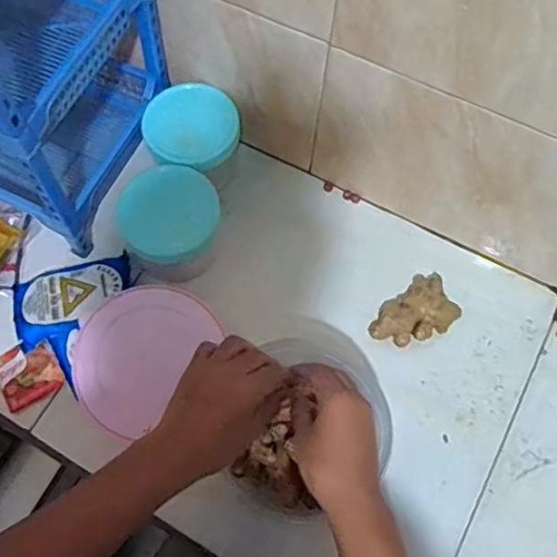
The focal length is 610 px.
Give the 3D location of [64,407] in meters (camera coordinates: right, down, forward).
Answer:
(-0.262, 0.158, 0.726)

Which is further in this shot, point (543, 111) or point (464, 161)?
point (464, 161)

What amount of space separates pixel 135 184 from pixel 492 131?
0.424 meters

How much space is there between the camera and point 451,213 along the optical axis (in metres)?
0.794

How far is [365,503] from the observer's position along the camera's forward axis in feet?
1.726

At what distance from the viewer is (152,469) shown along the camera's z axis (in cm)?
53.5

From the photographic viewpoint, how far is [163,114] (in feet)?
2.640

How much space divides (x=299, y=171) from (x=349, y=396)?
1.318ft

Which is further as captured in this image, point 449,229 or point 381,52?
point 449,229

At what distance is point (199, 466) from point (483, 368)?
40.3cm

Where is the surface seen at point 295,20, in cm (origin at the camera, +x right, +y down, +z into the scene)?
(1.7, -27.8, 65.5)

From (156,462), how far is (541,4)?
1.656ft

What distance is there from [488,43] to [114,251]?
21.47 inches

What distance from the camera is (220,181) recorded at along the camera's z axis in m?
0.865

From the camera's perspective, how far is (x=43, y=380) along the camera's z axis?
0.741 m

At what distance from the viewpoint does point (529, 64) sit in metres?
0.560

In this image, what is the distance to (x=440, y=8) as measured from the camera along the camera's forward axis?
558 millimetres

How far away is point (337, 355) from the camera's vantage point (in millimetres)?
788

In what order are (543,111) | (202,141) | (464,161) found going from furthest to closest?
1. (202,141)
2. (464,161)
3. (543,111)

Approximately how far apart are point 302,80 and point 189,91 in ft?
0.553

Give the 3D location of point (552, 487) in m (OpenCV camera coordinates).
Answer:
(0.314, 0.242, 0.727)

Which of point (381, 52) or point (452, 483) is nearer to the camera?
point (381, 52)

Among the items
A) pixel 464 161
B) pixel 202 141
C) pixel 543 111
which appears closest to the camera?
pixel 543 111
